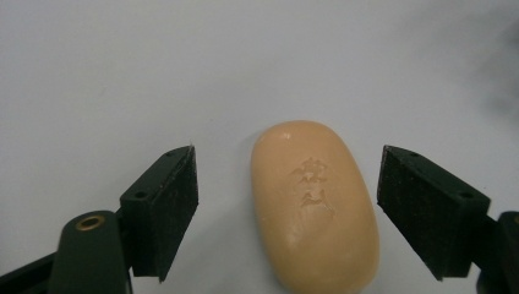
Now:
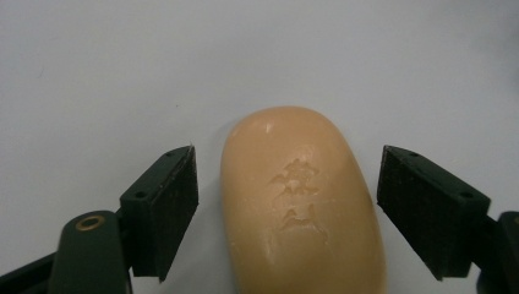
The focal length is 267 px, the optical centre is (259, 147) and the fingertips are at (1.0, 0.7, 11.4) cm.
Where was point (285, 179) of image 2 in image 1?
[302, 171]
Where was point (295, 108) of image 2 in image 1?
[308, 121]
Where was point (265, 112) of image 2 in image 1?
[283, 124]
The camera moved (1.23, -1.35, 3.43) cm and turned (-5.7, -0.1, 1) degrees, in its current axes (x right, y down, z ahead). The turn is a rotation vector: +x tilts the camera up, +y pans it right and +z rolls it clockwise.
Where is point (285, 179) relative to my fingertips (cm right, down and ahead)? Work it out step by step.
Match in image 1: (302, 171)
Lens distortion: small
Corrected for the turn = (302, 171) rotated by (5.7, 0.1, -1) degrees = (302, 144)
Disparity in y = 144 - 179 = -35 px
Pixels from centre = 144 - 147 = -3 px
Depth = (focal length * move down - pixels from centre * move ahead) / disparity = (267 * (-1.35) - (-3) * 3.43) / (-35) = (-360.45 - (-10.29)) / (-35) = -350.16 / (-35) = 10.0 cm
Right of the camera = (x - centre x) * depth / focal length = (285 - 259) * 10.0 / 267 = 1.0 cm
Down from the camera = (y - centre y) * depth / focal length = (179 - 147) * 10.0 / 267 = 1.2 cm
Offset = (right, down, depth) - fingertips = (1.0, 1.2, 10.0) - (1.0, 0.7, 11.4) = (0.0, 0.5, -1.4) cm
Between the fingers? yes
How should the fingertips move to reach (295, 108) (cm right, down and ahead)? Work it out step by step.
Match in image 1: (308, 121)
Lens distortion: small
Corrected for the turn = (308, 121) rotated by (5.7, 0.1, -1) degrees = (309, 93)
Disparity in y = 93 - 108 = -15 px
Pixels from centre = 93 - 147 = -54 px
Depth = (focal length * move down - pixels from centre * move ahead) / disparity = (267 * (-1.35) - (-54) * 3.43) / (-15) = (-360.45 - (-185.22)) / (-15) = -175.23 / (-15) = 11.7 cm
Right of the camera = (x - centre x) * depth / focal length = (295 - 259) * 11.7 / 267 = 1.6 cm
Down from the camera = (y - centre y) * depth / focal length = (108 - 147) * 11.7 / 267 = -1.7 cm
Offset = (right, down, depth) - fingertips = (1.6, -1.7, 11.7) - (1.0, 0.7, 11.4) = (0.6, -2.4, 0.3) cm
Between the fingers? no
